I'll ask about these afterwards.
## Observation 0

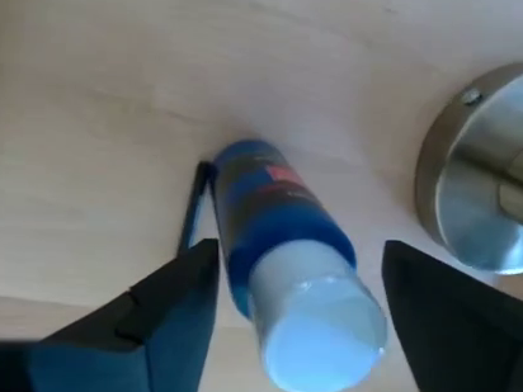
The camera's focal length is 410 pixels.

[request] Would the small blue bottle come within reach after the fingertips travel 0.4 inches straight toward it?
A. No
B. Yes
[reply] A
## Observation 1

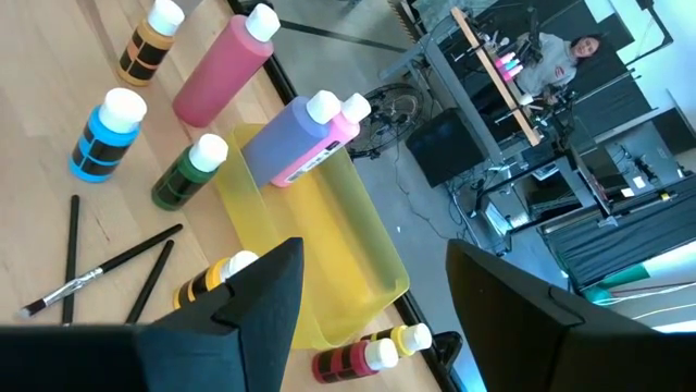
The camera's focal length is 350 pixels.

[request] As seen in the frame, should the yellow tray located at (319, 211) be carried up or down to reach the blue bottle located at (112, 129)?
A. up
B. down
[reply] A
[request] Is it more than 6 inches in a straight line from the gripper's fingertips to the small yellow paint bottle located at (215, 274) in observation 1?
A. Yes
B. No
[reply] A
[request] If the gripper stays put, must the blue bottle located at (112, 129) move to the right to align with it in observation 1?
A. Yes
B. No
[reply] A
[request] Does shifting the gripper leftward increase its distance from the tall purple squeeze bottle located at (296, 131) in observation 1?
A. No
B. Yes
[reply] A
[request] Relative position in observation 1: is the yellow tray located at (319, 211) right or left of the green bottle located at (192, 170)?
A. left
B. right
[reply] B
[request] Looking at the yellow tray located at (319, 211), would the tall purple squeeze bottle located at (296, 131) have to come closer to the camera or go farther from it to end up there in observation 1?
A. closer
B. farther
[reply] B
